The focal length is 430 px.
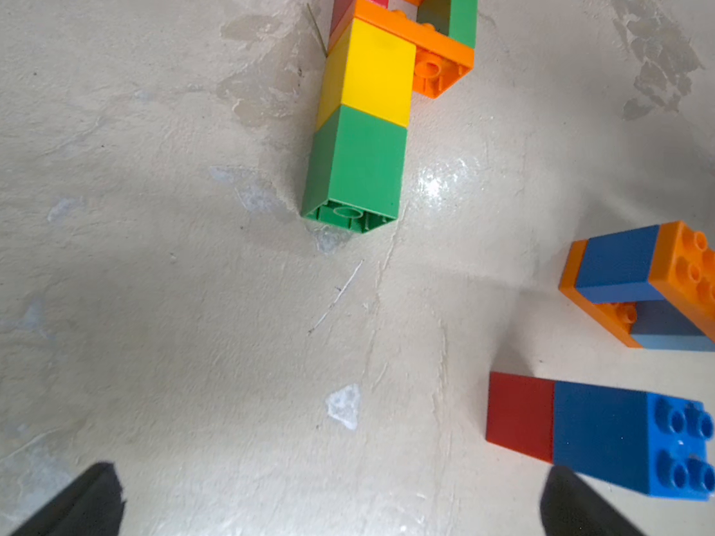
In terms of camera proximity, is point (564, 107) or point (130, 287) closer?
point (130, 287)

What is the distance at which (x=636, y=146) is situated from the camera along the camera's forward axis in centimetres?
29.8

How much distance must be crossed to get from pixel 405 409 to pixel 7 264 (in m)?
0.164

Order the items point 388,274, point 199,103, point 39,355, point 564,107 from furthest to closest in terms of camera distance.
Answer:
point 564,107, point 388,274, point 199,103, point 39,355

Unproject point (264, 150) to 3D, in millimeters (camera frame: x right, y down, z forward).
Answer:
(-42, -49, 186)

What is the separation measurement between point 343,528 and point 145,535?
2.98 inches

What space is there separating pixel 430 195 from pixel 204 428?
143 millimetres

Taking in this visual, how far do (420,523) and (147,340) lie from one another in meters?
0.137

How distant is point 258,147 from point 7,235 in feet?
0.317

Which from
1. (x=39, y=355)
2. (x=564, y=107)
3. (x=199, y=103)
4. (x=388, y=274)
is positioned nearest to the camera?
(x=39, y=355)

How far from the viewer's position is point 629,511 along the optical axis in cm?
25.0

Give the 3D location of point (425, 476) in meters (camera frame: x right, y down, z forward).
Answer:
(0.030, 0.087, 0.200)

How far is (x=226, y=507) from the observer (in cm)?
16.4

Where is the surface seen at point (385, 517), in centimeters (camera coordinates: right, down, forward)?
(1.1, 9.8, 19.0)

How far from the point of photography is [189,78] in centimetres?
17.6

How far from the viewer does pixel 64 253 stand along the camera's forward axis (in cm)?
15.0

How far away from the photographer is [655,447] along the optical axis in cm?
15.6

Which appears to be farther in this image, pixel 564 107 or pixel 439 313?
pixel 564 107

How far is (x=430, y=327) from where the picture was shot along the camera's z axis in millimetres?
211

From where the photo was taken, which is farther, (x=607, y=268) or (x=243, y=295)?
(x=607, y=268)

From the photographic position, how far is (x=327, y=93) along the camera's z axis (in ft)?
0.639

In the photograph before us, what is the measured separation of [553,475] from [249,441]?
11.2 centimetres

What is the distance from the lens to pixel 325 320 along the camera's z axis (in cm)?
18.9
